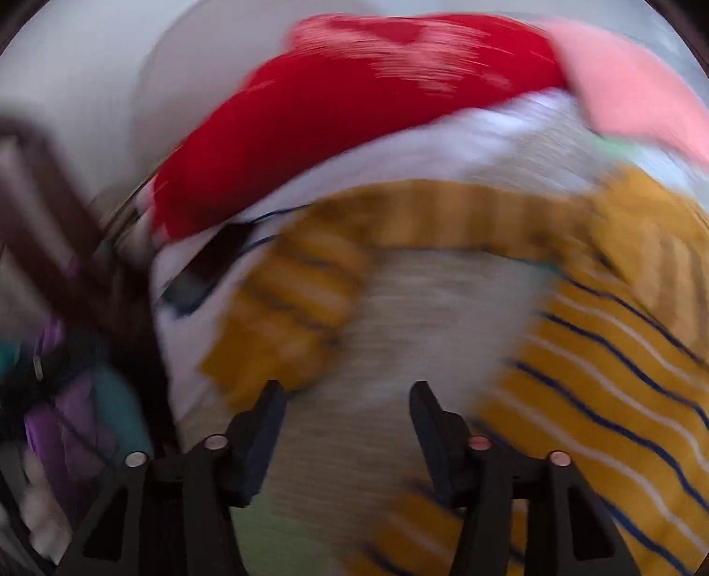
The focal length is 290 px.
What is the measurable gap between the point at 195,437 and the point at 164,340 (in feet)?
0.451

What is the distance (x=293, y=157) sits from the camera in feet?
1.184

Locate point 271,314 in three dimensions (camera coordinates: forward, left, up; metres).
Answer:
(0.191, 0.057, -0.018)

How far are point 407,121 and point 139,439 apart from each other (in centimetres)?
49.4

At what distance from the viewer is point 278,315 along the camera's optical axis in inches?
7.47

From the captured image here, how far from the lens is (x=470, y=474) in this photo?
0.062 meters

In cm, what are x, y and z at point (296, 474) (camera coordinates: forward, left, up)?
(14.1, 3.4, -10.9)

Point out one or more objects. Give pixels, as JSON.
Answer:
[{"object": "striped sweater", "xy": [625, 362]}]

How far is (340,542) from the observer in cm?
10.9

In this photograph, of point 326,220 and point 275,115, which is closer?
point 326,220

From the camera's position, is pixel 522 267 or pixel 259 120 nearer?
pixel 522 267

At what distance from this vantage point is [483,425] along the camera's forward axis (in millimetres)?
124

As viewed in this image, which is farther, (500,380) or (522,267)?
(522,267)

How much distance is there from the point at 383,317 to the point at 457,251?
3.13 inches

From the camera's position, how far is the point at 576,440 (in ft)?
0.306

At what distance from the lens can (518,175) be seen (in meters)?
0.257

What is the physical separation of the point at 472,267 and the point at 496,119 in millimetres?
324

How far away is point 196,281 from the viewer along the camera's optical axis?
30.5 centimetres
